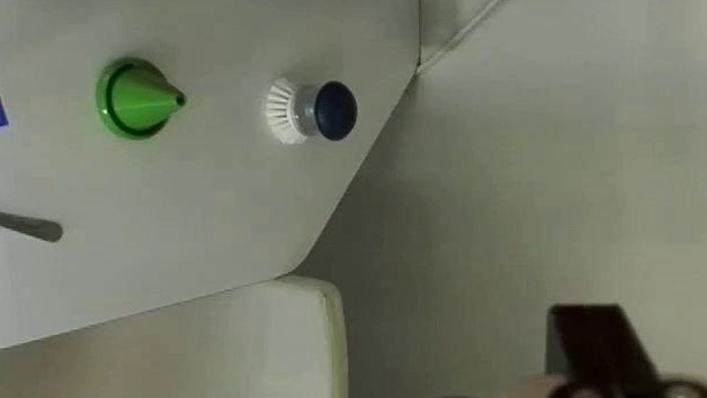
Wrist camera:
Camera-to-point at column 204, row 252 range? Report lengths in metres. 0.847 m.
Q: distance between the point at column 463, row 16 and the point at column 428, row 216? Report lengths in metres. 0.257 m.
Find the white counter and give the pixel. column 158, row 229
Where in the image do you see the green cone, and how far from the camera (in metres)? column 141, row 98, 0.740 m
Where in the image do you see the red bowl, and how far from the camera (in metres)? Red bowl not visible.
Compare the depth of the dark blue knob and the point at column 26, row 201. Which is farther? The dark blue knob.
